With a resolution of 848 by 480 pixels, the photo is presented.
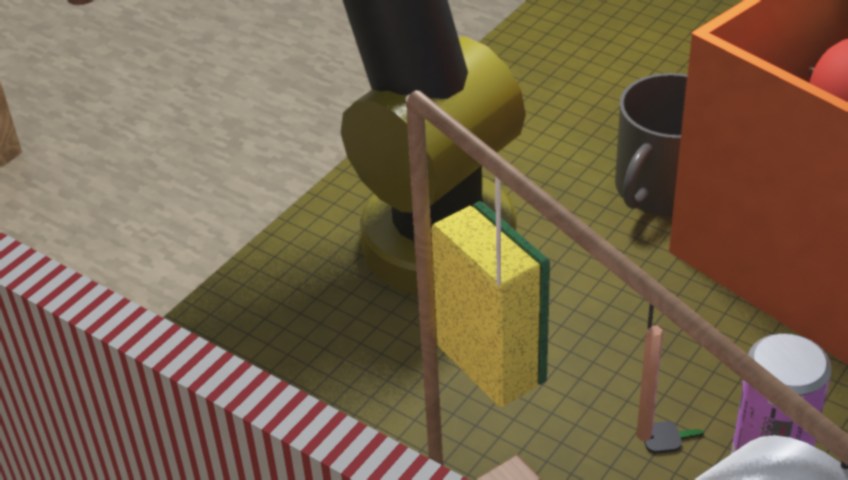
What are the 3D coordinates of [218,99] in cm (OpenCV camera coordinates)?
(-36.1, -24.7, 240.2)

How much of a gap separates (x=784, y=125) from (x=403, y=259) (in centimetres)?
32.0

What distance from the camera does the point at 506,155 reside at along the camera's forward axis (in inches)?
49.64

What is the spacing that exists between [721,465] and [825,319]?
1.724 ft

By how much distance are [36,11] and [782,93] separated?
1.981 metres

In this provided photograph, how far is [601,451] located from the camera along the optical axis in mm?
1000

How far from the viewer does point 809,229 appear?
3.323 ft

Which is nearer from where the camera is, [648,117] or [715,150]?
[715,150]

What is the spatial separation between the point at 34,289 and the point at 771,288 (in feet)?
2.343

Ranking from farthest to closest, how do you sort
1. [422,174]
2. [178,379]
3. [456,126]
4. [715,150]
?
1. [715,150]
2. [422,174]
3. [456,126]
4. [178,379]

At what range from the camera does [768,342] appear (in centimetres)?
89.1

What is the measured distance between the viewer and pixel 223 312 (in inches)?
44.26

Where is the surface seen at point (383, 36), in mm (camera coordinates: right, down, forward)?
(-30, -150, 1009)

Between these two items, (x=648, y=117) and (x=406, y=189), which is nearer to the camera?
(x=406, y=189)

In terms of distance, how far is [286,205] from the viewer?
7.156ft

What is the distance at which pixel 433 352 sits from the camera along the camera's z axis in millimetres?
826

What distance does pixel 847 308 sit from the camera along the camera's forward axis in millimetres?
1023

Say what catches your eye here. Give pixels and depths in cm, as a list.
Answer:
- sponge (487, 310): 73.4 cm
